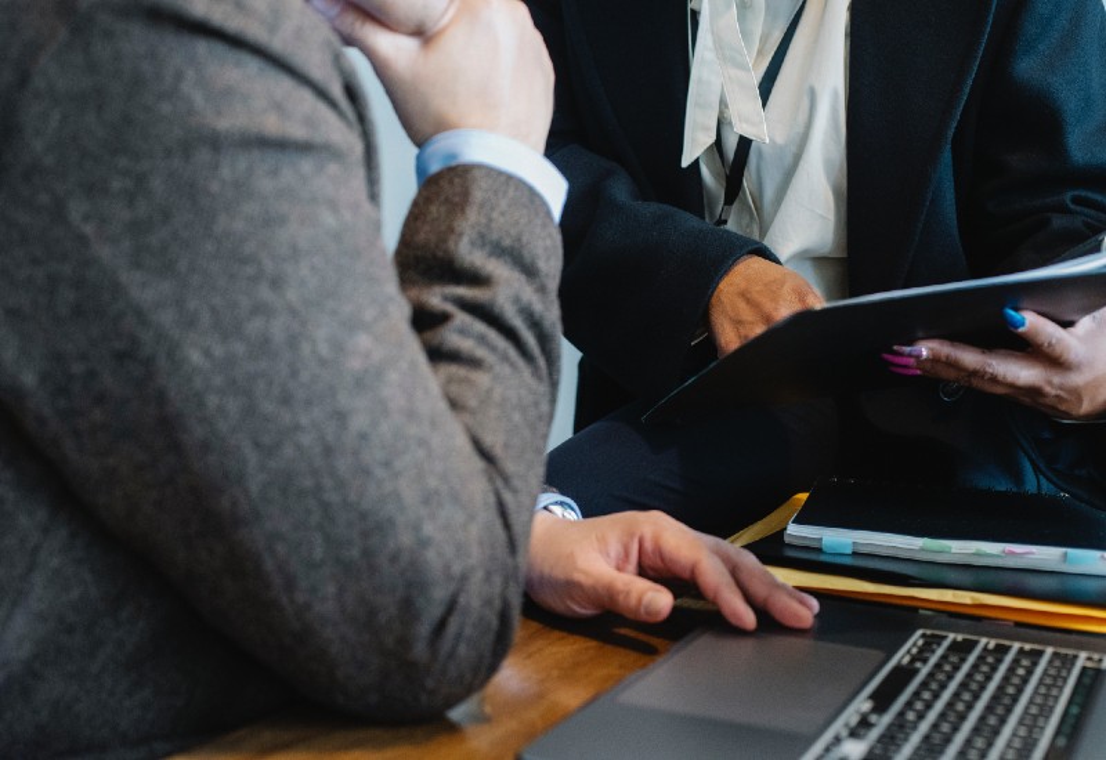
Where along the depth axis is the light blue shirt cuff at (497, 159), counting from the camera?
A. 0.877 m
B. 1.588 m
A.
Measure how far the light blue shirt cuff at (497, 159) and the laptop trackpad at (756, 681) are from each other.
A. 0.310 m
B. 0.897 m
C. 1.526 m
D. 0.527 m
A.
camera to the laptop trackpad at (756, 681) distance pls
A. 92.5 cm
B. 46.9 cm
A.
